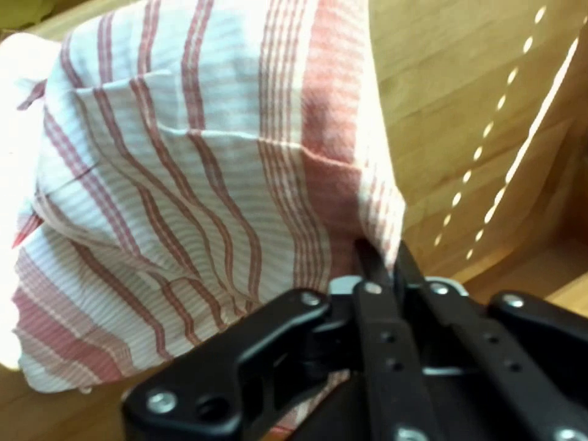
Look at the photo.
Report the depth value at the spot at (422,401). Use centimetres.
7.6 cm.
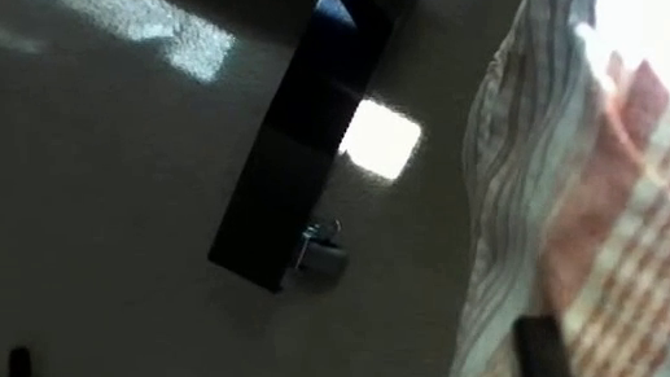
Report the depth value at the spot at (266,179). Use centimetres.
98.1 cm.
